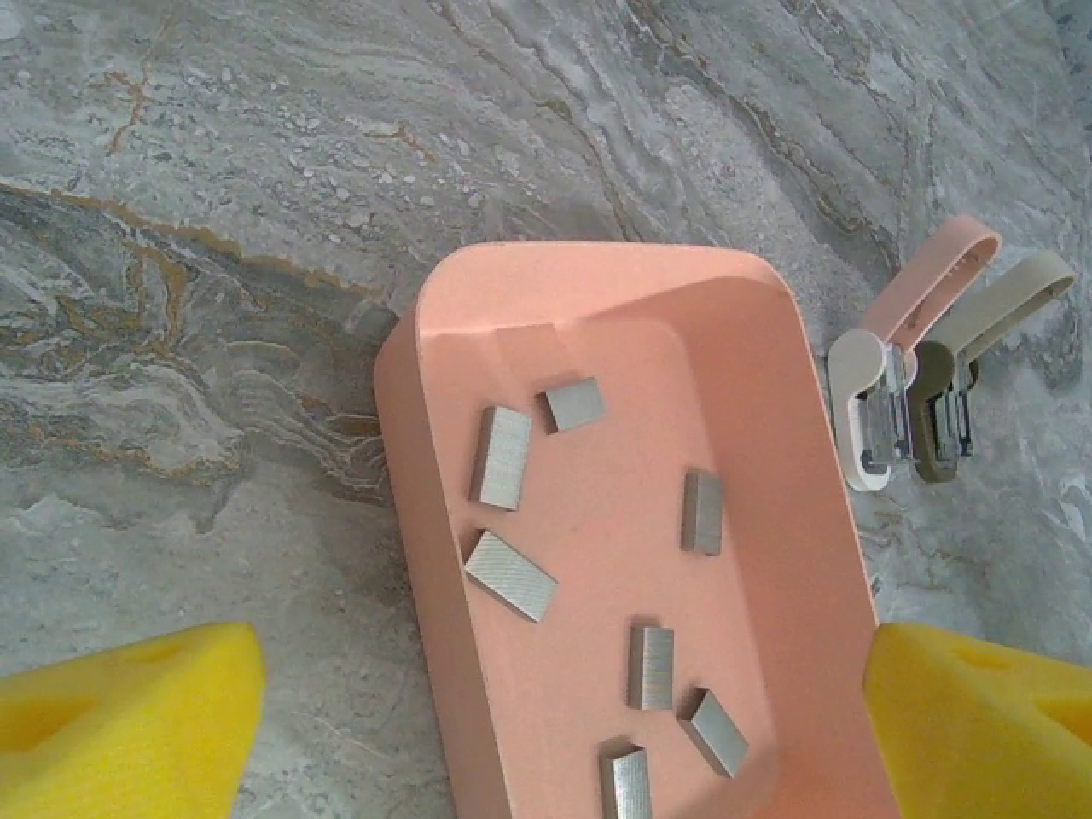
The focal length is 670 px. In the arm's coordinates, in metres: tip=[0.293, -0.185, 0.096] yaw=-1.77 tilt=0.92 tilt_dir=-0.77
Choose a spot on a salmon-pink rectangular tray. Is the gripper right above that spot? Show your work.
Salmon-pink rectangular tray: pixel (688, 333)
Where the gripper would land: (364, 639)
Gap right in the image ≈ 0.104 m
Gap up in the image ≈ 0.098 m
Image right, in the arm's axes = (cos(yaw), sin(yaw)) = (cos(-1.77), sin(-1.77)) = (-0.198, -0.980)
Image up, in the arm's axes = (-sin(yaw), cos(yaw)) = (0.980, -0.198)
Move = gap right × image right + gap up × image up = 0.104 × (-0.198, -0.980) + 0.098 × (0.980, -0.198) = (0.075, -0.121) m
New position = tip + move = (0.293, -0.185) + (0.075, -0.121) = (0.368, -0.306) m
Distance to move = √(0.075² + (-0.121)²) = 0.142 m
Lined up (within 0.02 m)? 0.142 ≥ 0.02, so no
